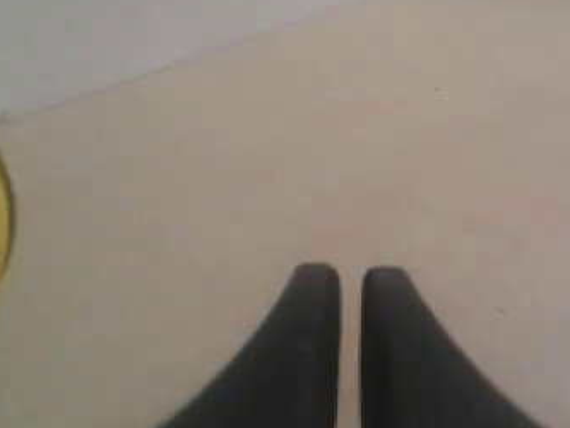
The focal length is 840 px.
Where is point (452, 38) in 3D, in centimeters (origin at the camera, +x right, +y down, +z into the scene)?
(15.5, -16.2, 76.2)

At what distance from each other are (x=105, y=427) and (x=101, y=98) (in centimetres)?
31.9

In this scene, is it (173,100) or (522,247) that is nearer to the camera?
(522,247)

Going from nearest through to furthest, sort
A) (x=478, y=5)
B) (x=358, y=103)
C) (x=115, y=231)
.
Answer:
(x=115, y=231) < (x=358, y=103) < (x=478, y=5)

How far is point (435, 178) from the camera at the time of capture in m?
0.571

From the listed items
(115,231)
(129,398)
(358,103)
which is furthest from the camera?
(358,103)

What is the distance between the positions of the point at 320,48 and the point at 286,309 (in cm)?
67.2

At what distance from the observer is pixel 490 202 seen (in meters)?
0.547

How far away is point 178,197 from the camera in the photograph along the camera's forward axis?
565 mm

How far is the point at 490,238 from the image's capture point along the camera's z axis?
51.5 cm

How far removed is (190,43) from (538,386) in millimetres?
397

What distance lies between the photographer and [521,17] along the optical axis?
2.625 feet

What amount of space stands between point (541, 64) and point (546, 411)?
39.4 centimetres

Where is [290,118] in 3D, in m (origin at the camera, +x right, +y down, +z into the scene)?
(0.004, -0.073, 0.647)

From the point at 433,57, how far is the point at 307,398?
68.3 centimetres

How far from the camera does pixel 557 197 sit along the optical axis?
54.7 centimetres

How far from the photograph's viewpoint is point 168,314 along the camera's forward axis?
0.477 m

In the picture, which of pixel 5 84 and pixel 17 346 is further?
pixel 5 84

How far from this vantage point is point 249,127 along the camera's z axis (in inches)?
25.17

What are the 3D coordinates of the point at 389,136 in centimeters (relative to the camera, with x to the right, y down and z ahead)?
(7.7, -5.8, 62.0)

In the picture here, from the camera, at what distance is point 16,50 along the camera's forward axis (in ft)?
1.908

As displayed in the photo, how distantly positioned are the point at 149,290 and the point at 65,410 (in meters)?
0.087

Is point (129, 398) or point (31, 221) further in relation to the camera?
point (31, 221)
